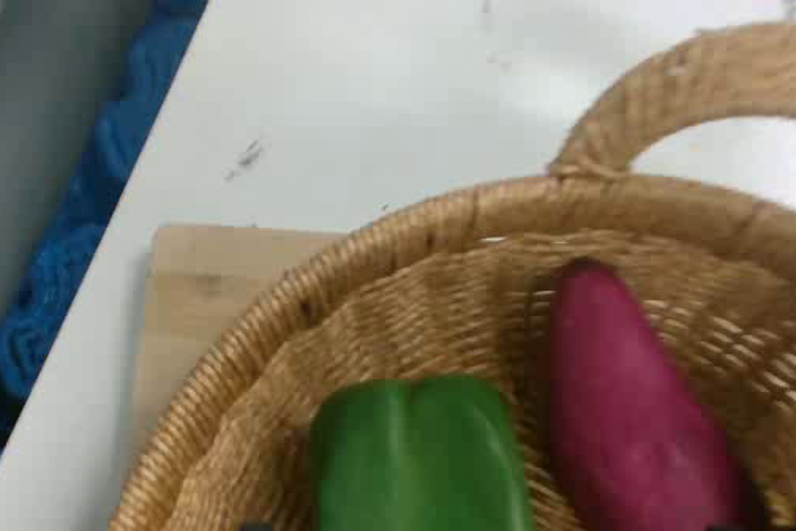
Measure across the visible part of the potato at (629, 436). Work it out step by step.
Real size ≈ 4.8 cm
Endpoints: (559, 483), (692, 395)
Apparent size = √((692 - 559)² + (483 - 395)²) = 159 px
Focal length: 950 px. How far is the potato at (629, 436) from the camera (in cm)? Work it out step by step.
Distance from the camera = focal length × real size / apparent size = 950 × 4.8 / 159 = 28.7 cm
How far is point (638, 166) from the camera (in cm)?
36.5
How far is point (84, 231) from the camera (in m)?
0.618
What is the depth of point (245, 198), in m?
0.371
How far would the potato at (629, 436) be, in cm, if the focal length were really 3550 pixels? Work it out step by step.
Distance from the camera = focal length × real size / apparent size = 3550 × 4.8 / 159 = 107.2 cm
